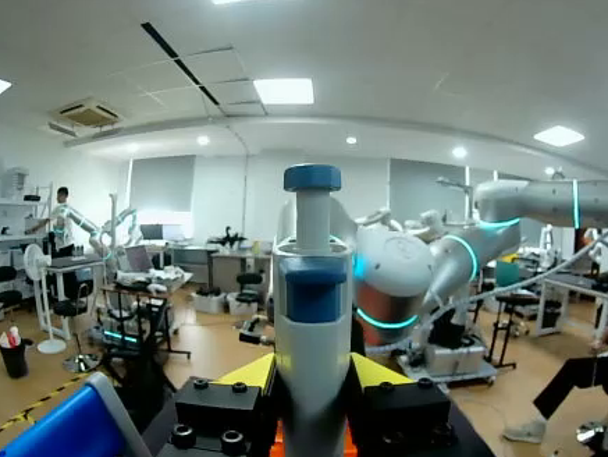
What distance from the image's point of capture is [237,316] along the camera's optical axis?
3505 mm

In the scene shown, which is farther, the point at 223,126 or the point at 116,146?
the point at 116,146

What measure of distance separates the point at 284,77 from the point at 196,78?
0.888 meters

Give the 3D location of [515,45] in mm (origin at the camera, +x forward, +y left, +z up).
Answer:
(1472, -1569, 1419)

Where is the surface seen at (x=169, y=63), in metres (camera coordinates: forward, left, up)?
(2.195, 1.232, 1.523)

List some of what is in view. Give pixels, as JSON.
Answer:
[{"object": "pipette", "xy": [310, 372]}]

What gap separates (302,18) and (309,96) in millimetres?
1339

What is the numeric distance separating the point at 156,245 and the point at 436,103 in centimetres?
511.4

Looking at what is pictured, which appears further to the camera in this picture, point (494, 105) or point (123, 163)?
point (123, 163)

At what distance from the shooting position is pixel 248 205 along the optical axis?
5.365 metres

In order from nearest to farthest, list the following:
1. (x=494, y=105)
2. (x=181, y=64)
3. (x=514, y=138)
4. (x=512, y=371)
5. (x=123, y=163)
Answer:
(x=512, y=371), (x=181, y=64), (x=494, y=105), (x=514, y=138), (x=123, y=163)

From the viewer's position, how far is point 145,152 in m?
5.013

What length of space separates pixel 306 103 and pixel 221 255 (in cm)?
229.6

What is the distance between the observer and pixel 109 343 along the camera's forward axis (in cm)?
207.4

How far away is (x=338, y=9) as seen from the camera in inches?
62.18

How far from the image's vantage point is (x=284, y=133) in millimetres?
4184

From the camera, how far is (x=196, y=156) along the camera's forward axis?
542.2 cm

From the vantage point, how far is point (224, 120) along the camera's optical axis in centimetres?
373.0
